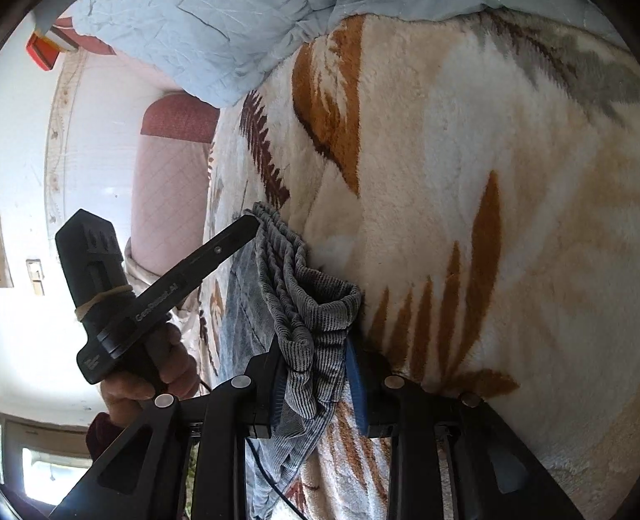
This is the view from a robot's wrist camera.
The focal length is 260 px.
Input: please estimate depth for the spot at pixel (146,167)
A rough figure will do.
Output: 0.46 m.
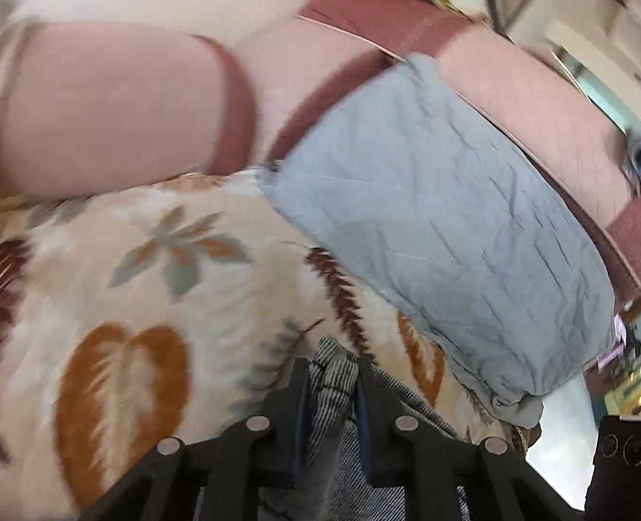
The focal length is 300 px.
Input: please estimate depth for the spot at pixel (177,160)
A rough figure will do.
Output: 0.38 m.
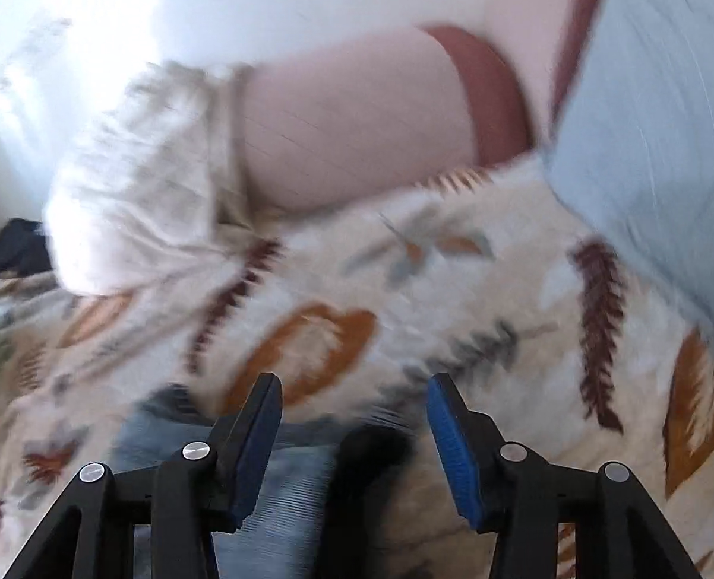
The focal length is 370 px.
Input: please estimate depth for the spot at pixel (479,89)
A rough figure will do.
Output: 0.46 m.
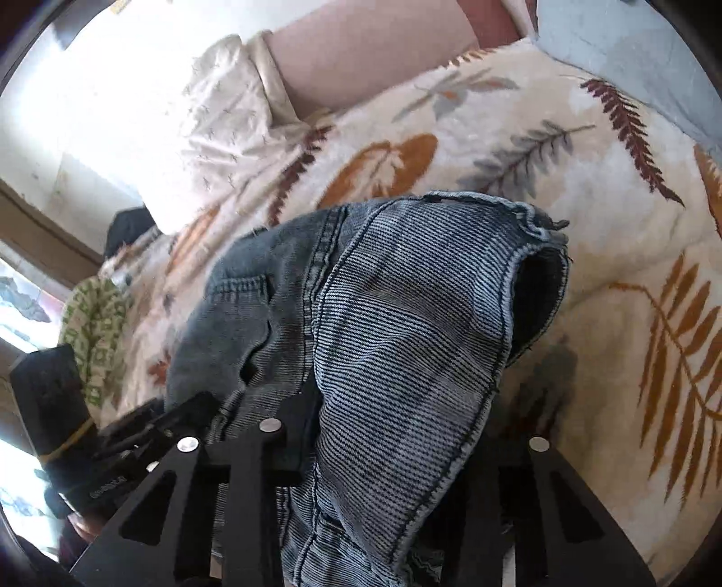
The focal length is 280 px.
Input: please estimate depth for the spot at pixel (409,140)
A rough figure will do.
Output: 0.24 m.
